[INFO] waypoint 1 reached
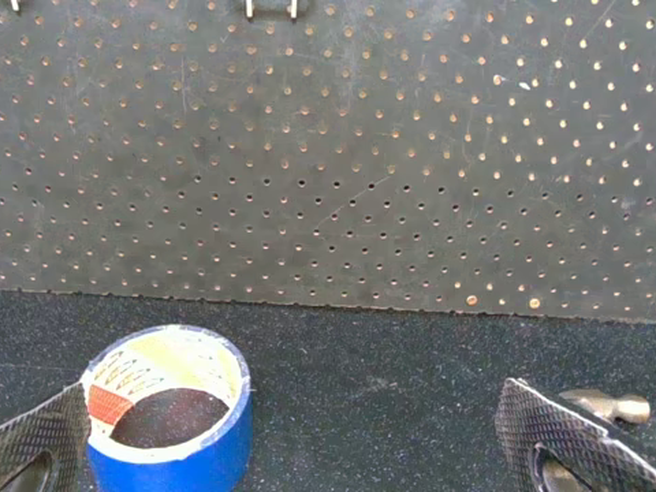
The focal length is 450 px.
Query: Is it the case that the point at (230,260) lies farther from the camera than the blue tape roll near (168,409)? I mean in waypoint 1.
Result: Yes.
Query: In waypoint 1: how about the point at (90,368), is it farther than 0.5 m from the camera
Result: No.
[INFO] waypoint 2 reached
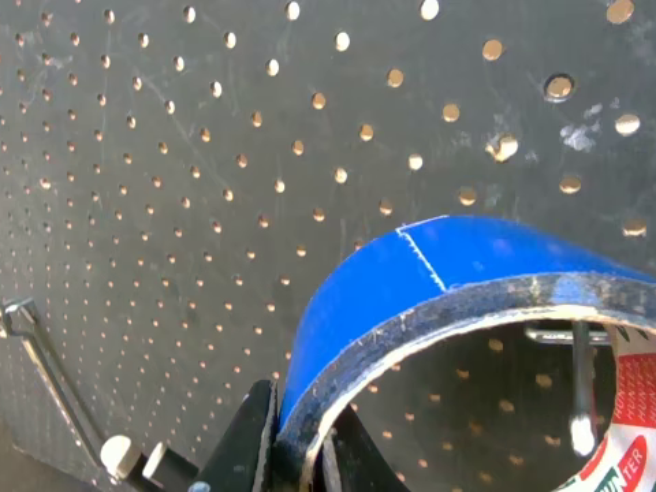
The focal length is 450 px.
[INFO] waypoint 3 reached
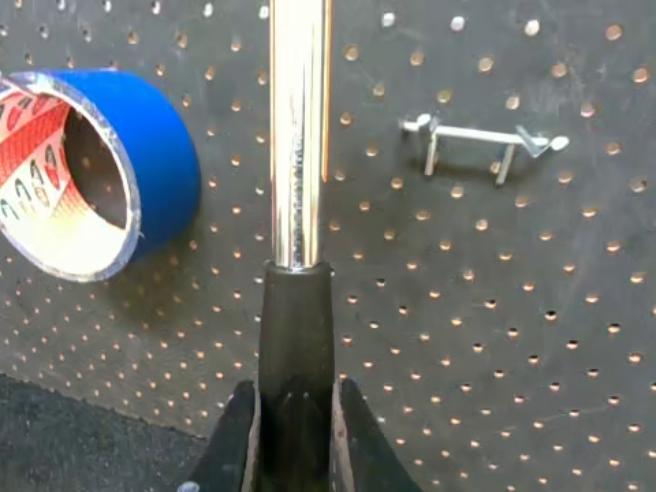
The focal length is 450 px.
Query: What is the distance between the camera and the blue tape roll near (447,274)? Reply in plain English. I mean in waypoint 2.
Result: Roughly 0.072 m from the viewpoint.
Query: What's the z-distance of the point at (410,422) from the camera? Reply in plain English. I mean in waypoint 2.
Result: The point at (410,422) sits about 0.184 m away.
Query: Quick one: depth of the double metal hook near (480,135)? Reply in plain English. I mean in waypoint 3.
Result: About 0.184 m.
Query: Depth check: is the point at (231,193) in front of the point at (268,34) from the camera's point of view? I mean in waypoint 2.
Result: No.
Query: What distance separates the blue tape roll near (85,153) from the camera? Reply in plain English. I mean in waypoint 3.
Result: Close to 0.233 m.
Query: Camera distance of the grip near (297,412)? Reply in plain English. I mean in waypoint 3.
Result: Estimated at 0.085 m.
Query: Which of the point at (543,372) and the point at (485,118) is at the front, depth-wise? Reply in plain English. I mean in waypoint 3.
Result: The point at (485,118) is nearer.
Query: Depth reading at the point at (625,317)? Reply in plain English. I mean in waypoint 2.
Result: The camera is 0.064 m from the point at (625,317).
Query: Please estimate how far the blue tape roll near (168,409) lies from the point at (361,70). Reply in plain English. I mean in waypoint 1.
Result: Close to 0.253 m.
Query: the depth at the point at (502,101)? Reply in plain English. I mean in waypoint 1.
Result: Looks like 0.316 m.
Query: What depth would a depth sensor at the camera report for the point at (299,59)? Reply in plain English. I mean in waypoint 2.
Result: Around 0.145 m.
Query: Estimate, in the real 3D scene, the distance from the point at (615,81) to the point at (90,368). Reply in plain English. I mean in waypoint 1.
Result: It comes to 0.373 m.
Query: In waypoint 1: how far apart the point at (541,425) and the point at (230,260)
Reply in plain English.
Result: Roughly 0.292 m.
